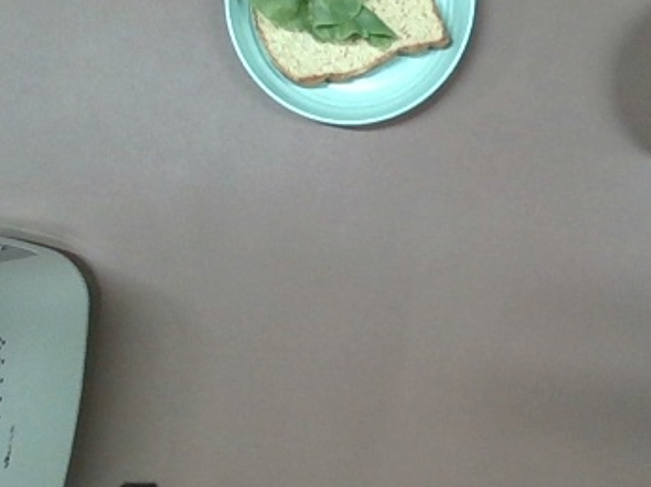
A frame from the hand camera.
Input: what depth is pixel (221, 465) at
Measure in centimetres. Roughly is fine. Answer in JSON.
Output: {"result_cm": 66}
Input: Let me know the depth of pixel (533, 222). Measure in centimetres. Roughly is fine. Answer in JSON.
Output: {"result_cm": 60}
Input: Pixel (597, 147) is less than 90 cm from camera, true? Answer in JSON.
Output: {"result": true}
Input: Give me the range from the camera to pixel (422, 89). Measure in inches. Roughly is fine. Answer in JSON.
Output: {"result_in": 23}
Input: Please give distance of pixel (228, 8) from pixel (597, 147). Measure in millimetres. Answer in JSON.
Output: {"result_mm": 322}
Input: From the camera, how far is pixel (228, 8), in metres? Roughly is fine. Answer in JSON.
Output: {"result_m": 0.60}
